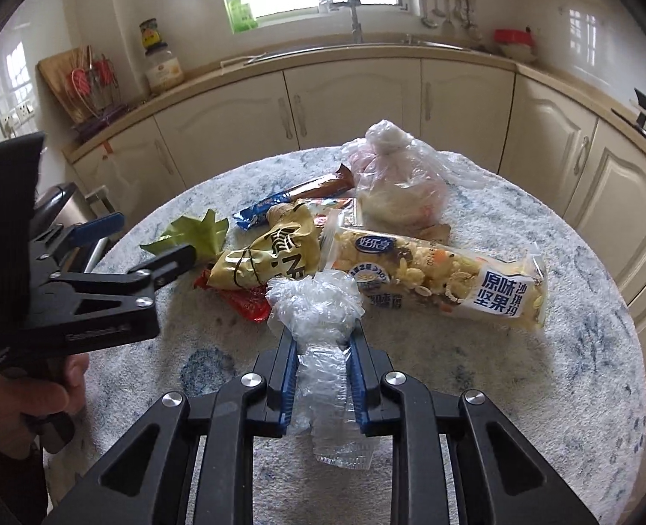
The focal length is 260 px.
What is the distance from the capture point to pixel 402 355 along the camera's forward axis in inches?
5.06

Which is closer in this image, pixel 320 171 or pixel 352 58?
pixel 320 171

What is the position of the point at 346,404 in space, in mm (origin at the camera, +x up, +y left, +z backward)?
(-52, -9, -87)

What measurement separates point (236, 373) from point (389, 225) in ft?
0.430

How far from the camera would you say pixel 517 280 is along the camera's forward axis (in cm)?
9.9

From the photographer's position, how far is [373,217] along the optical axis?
0.564 ft

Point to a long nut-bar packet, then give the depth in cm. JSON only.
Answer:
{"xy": [437, 275], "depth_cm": 11.5}

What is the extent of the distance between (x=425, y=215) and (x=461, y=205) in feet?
0.190

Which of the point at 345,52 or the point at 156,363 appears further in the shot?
the point at 345,52

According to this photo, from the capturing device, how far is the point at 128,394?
0.124m

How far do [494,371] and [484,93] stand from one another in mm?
945

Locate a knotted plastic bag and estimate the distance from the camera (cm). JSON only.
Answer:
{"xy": [394, 176], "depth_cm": 16.3}

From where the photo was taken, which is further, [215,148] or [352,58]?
[215,148]

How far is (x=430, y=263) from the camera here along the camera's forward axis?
11.7cm

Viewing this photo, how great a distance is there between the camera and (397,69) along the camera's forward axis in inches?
23.29

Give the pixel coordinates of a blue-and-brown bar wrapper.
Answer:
(292,198)

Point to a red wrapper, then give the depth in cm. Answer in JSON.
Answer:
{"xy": [245, 302], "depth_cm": 15.1}

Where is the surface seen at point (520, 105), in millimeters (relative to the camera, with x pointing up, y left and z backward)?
(559, -711, -619)

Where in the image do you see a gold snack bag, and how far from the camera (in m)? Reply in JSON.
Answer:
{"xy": [270, 253], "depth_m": 0.152}

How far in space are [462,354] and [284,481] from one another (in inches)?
4.38

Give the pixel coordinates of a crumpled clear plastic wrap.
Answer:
(315, 305)

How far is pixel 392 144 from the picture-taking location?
165 mm

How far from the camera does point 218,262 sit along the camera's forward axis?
15.3 cm
